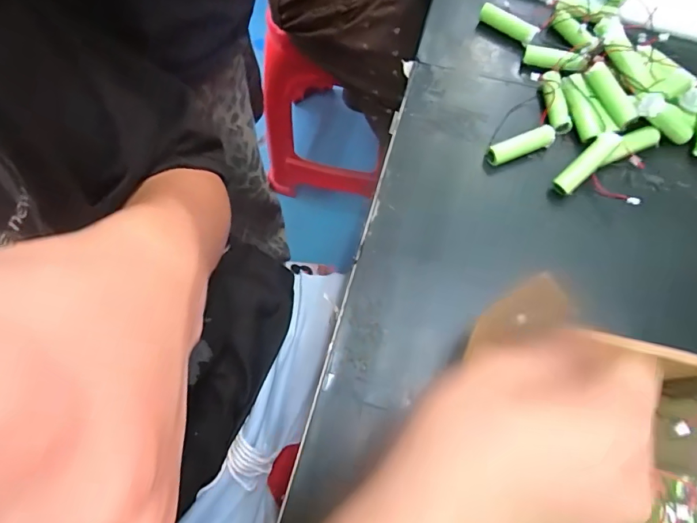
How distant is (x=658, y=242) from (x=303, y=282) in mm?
316

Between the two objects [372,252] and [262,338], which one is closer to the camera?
[372,252]

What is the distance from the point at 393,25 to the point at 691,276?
0.523 meters

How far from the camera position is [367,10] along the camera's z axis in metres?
0.646

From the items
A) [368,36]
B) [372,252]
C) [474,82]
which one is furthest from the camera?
[368,36]

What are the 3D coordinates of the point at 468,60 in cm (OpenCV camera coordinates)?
(10.0, -16.9, 37.4)

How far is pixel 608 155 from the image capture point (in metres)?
0.310

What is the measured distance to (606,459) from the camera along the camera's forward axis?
0.459 feet

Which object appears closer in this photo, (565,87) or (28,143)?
(28,143)

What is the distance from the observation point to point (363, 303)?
291 millimetres

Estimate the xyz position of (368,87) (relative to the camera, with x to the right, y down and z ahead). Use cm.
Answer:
(3.3, -28.2, 72.2)

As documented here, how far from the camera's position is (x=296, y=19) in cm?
68.4

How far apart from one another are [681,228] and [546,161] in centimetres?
10.7

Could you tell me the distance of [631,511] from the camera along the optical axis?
14.4cm

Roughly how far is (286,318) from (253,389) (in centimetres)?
6.8

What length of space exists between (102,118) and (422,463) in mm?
208

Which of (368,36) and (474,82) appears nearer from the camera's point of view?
(474,82)

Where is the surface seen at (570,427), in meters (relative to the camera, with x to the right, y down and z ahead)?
(0.073, 0.054, 0.146)

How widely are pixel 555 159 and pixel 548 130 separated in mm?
24

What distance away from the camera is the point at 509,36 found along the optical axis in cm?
37.8

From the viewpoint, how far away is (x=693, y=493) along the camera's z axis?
0.201 metres

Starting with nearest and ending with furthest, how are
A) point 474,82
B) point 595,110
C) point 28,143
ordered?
point 28,143 < point 595,110 < point 474,82

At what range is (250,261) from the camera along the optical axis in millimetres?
453
